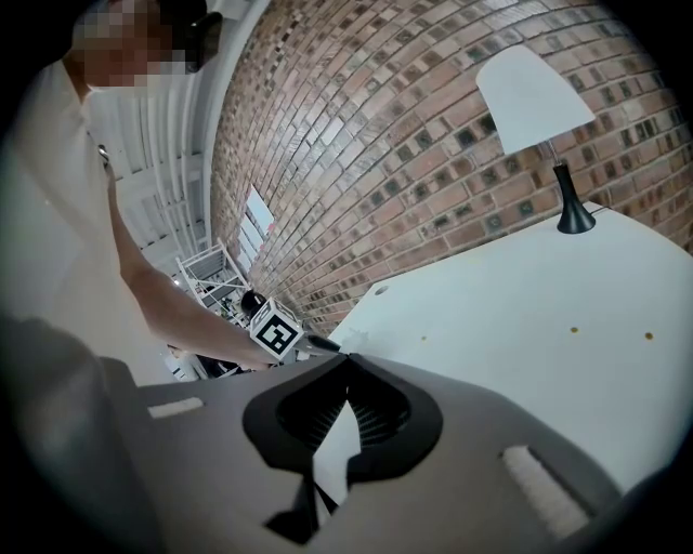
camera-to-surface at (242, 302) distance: 41.2 inches
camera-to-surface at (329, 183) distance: 23.7 inches
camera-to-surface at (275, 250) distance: 43.5 inches
